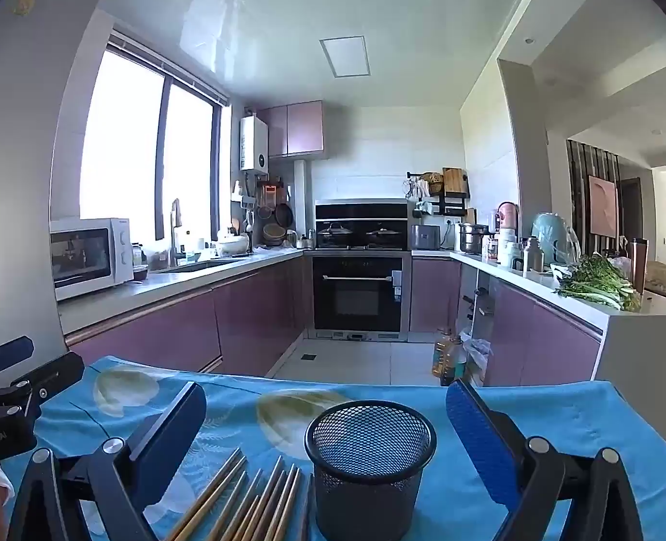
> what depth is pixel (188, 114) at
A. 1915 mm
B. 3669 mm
A
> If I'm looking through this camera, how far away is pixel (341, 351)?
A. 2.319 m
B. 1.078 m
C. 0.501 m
A
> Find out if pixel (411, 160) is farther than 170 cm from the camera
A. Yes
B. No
A
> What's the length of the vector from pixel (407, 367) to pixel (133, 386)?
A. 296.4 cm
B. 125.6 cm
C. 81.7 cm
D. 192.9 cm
D
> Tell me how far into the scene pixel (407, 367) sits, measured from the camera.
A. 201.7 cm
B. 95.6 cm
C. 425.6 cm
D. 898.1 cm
A
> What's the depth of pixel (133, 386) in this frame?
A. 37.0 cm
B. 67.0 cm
A
